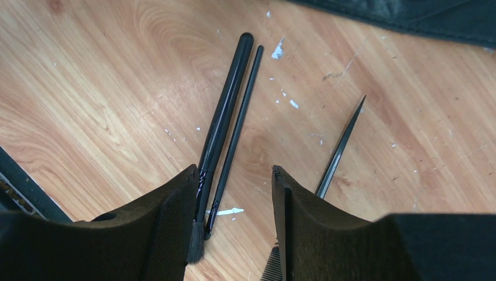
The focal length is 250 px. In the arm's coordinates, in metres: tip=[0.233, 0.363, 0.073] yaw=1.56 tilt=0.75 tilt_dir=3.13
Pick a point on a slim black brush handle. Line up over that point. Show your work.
Slim black brush handle: pixel (234, 139)
Going straight down, the gripper lands at: (238, 154)
Offset right in the image ≈ -0.003 m
Offset up in the image ≈ 0.013 m
Image right, in the arm's axes = (cos(yaw), sin(yaw)) = (cos(1.56), sin(1.56)) = (0.011, 1.000)
Image up, in the arm's axes = (-sin(yaw), cos(yaw)) = (-1.000, 0.011)
Move = offset right × image right + offset up × image up = -0.003 × (0.011, 1.000) + 0.013 × (-1.000, 0.011) = (-0.013, -0.003) m
Goal = tip + move = (0.233, 0.363) + (-0.013, -0.003) = (0.220, 0.360) m
Distance to move = √((-0.013)² + (-0.003)²) = 0.013 m
Lined up before the move (within 0.02 m)? 0.013 < 0.02, so yes
